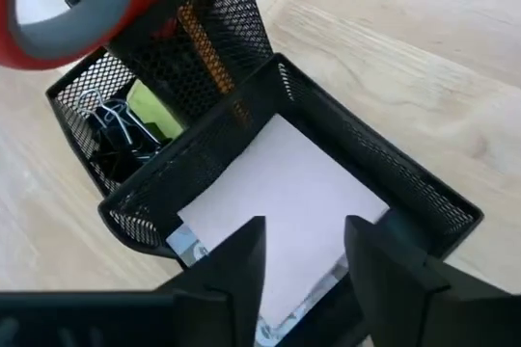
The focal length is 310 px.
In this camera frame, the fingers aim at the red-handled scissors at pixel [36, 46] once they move up.
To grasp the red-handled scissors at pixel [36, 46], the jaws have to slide left.
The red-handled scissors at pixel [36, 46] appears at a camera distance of 6.1 cm.
